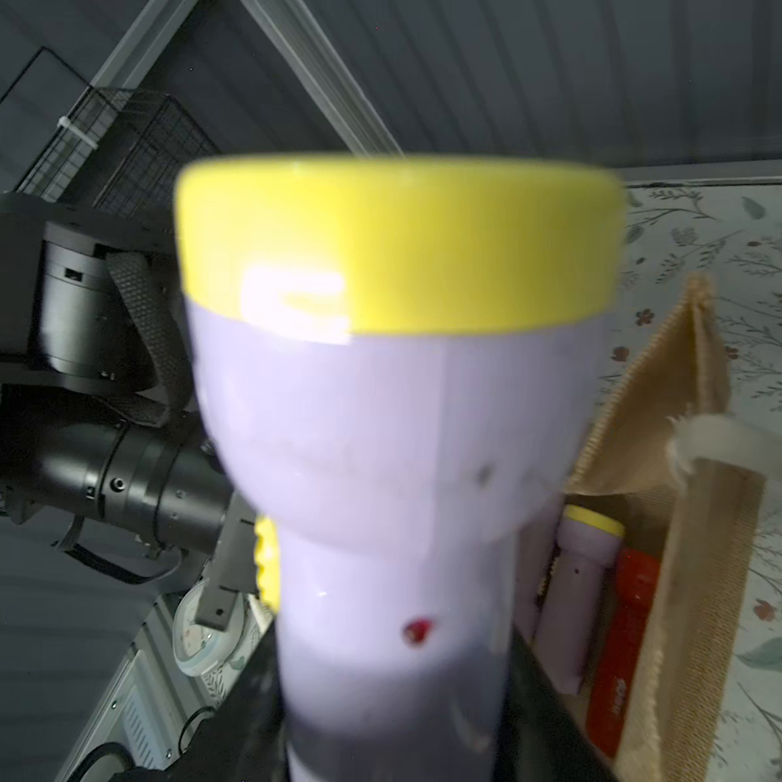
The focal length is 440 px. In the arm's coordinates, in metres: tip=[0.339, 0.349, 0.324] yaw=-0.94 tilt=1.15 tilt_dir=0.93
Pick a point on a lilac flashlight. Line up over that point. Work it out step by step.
Lilac flashlight: at (578, 595)
Going straight down, the gripper lands at: (638, 683)
Gap right in the image ≈ -0.023 m
Gap up in the image ≈ 0.052 m
Image right, in the arm's axes = (cos(yaw), sin(yaw)) = (cos(-0.94), sin(-0.94)) = (0.590, -0.808)
Image up, in the arm's axes = (-sin(yaw), cos(yaw)) = (0.808, 0.590)
Move = gap right · image right + gap up · image up = -0.023 · (0.590, -0.808) + 0.052 · (0.808, 0.590) = (0.028, 0.049) m
Target = tip + move = (0.339, 0.349) + (0.028, 0.049) = (0.367, 0.398) m
Length of the move = √(0.028² + 0.049²) = 0.056 m
Lined up before moving (within 0.02 m)? 0.056 ≥ 0.02, so no
